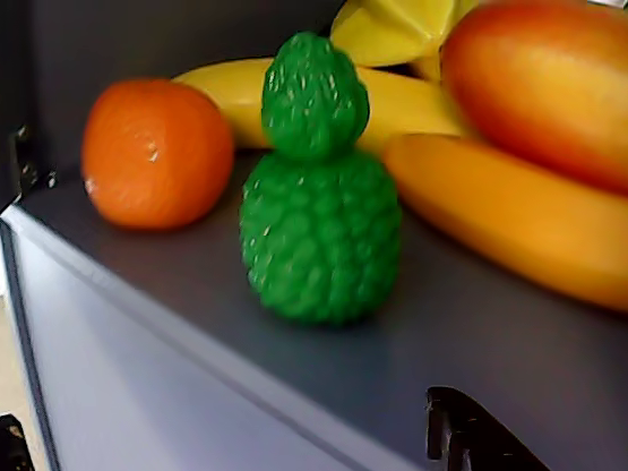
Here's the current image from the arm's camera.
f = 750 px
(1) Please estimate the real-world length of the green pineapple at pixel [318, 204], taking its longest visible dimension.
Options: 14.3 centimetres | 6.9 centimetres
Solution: 6.9 centimetres
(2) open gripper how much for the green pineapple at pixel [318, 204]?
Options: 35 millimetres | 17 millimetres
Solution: 35 millimetres
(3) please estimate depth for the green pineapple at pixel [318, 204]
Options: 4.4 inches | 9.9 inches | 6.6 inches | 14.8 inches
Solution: 6.6 inches
